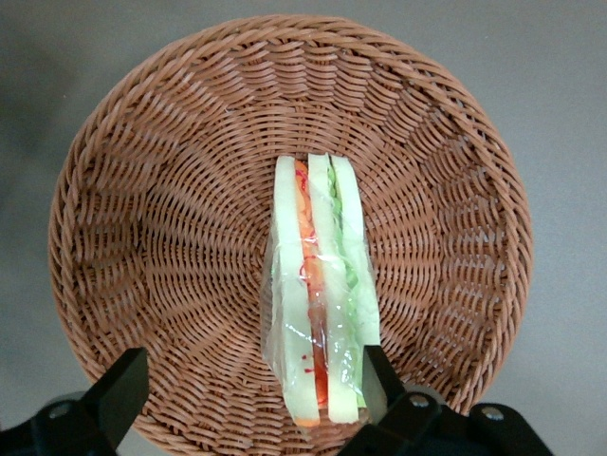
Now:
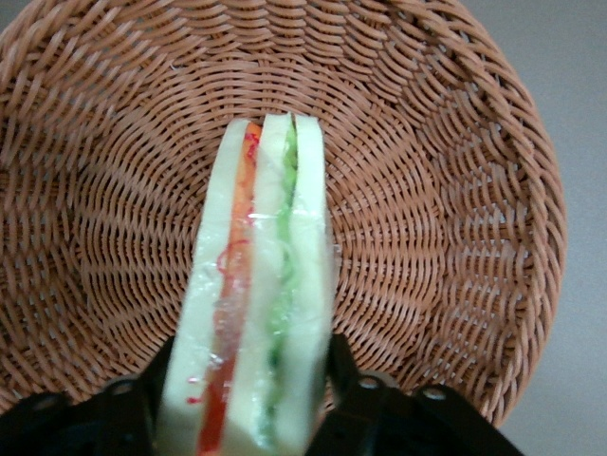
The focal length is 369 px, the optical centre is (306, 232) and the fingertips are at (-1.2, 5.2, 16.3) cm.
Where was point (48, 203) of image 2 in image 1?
[125, 217]
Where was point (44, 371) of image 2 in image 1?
[121, 350]
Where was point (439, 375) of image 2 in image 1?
[433, 360]
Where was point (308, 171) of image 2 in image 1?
[349, 202]
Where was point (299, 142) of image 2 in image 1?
[338, 179]
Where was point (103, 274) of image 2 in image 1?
[164, 274]
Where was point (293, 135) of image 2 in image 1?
[332, 172]
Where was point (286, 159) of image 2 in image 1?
[331, 191]
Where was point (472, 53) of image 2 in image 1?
[464, 116]
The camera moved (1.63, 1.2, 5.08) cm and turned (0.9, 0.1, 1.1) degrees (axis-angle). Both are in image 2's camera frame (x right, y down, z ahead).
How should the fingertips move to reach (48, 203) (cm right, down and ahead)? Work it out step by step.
Match in image 1: (125, 217)
Lens distortion: small
With the camera's turn undone = (125, 217) rotated by (-0.9, -0.1, -1.1) degrees = (124, 226)
Parallax in x = 124 - 48 = 76 px
Pixels from centre = 124 - 306 = -182 px
Depth = (focal length × move right - pixels from centre × move ahead) / parallax = (369 × 1.63 - (-182) × 5.08) / 76 = (601.47 - (-924.56)) / 76 = 1526.03 / 76 = 20.1 cm
Right of the camera = (x - centre x) × depth / focal length = (48 - 306) × 20.1 / 369 = -14.1 cm
Down from the camera = (y - centre y) × depth / focal length = (203 - 232) × 20.1 / 369 = -1.6 cm
Offset = (right, down, depth) - fingertips = (-14.1, -1.6, 20.1) - (-1.2, 5.2, 16.3) = (-12.9, -6.8, 3.8) cm
Between the fingers? no
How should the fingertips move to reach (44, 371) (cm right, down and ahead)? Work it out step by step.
Match in image 1: (121, 350)
Lens distortion: small
With the camera's turn undone = (121, 350) rotated by (-0.9, -0.1, -1.1) degrees = (122, 360)
Parallax in x = 122 - 44 = 78 px
Pixels from centre = 122 - 306 = -184 px
Depth = (focal length × move right - pixels from centre × move ahead) / parallax = (369 × 1.63 - (-184) × 5.08) / 78 = (601.47 - (-934.72)) / 78 = 1536.19 / 78 = 19.7 cm
Right of the camera = (x - centre x) × depth / focal length = (44 - 306) × 19.7 / 369 = -14.0 cm
Down from the camera = (y - centre y) × depth / focal length = (371 - 232) × 19.7 / 369 = 7.4 cm
Offset = (right, down, depth) - fingertips = (-14.0, 7.4, 19.7) - (-1.2, 5.2, 16.3) = (-12.8, 2.2, 3.4) cm
Between the fingers? no
